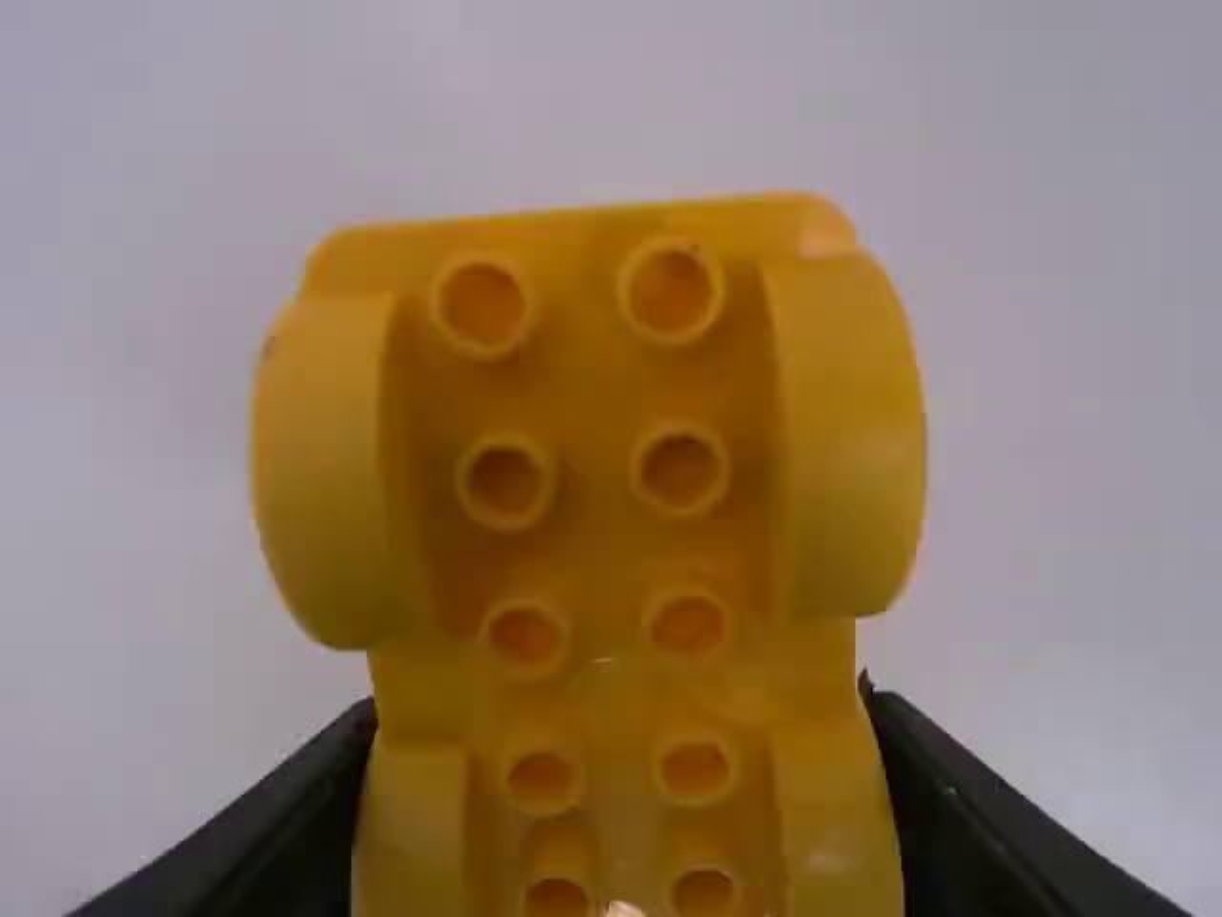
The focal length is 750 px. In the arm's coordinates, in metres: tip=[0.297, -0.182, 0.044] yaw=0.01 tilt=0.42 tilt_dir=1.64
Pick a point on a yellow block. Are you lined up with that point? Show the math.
Yellow block: at (594, 554)
Spot straight below the gripper: (631, 736)
Offset right in the image ≈ -0.003 m
Offset up in the image ≈ 0.027 m
Image right, in the arm's axes = (cos(yaw), sin(yaw)) = (cos(0.01), sin(0.01)) = (1.000, 0.010)
Image up, in the arm's axes = (-sin(yaw), cos(yaw)) = (-0.010, 1.000)
Move = offset right × image right + offset up × image up = -0.003 × (1.000, 0.010) + 0.027 × (-0.010, 1.000) = (-0.003, 0.027) m
New position = tip + move = (0.297, -0.182) + (-0.003, 0.027) = (0.294, -0.155) m
Length of the move = √((-0.003)² + 0.027²) = 0.027 m
Lined up (within 0.02 m)? 0.027 ≥ 0.02, so no
